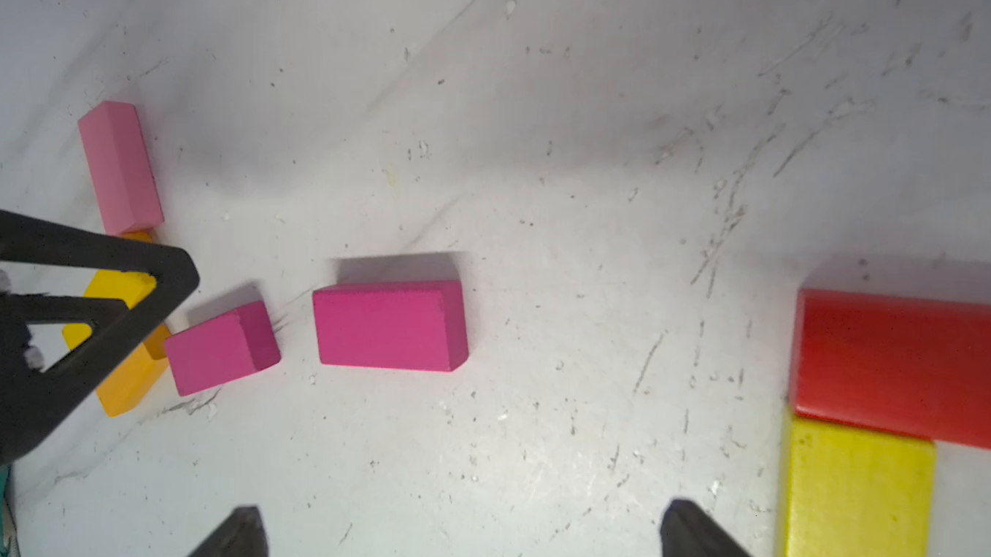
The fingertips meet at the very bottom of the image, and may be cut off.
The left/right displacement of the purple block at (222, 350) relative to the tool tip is eleven centimetres left.
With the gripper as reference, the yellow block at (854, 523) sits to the right.
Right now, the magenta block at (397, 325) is nine centimetres from the gripper tips.
